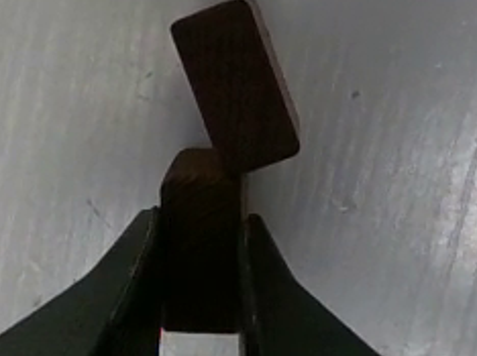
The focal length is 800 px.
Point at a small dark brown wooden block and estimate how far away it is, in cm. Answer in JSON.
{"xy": [225, 49], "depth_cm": 13.8}
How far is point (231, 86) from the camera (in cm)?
13.9
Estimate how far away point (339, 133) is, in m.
0.17
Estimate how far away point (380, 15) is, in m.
0.16
